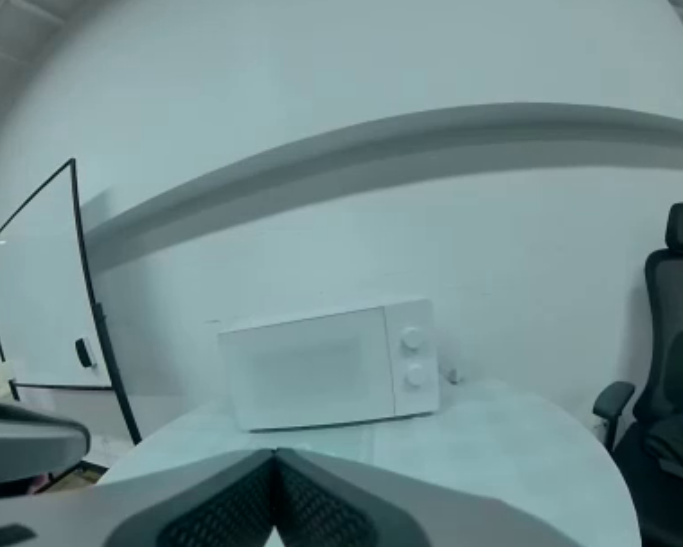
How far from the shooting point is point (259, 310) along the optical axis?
95.0cm

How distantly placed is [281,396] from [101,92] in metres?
1.500

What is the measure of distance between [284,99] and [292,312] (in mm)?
696

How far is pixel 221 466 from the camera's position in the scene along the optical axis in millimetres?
71

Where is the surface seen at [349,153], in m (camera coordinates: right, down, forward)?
(0.036, -0.405, 0.916)

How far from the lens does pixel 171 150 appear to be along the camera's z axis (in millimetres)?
816

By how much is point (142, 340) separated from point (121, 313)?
0.609 ft

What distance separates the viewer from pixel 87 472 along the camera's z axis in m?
1.051

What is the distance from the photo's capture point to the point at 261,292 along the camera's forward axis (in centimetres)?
95.0

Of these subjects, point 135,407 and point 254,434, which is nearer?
point 254,434

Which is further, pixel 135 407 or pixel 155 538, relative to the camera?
pixel 135 407

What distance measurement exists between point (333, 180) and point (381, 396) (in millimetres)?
695

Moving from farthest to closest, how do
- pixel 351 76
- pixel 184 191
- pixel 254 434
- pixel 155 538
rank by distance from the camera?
pixel 184 191
pixel 351 76
pixel 254 434
pixel 155 538

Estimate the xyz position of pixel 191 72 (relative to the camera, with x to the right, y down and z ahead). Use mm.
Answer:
(-500, -766, 807)

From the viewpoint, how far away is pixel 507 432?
43.9cm

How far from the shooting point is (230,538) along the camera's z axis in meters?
0.054

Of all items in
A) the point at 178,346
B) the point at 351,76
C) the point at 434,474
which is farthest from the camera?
the point at 178,346

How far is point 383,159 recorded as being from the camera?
90.8 centimetres

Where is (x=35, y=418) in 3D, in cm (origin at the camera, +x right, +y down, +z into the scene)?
(-20.6, 9.3, 9.4)

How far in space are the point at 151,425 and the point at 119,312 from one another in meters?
0.615

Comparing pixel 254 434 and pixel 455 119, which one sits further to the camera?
pixel 455 119

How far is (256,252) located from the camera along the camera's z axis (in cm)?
94.9

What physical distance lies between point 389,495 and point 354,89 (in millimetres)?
925
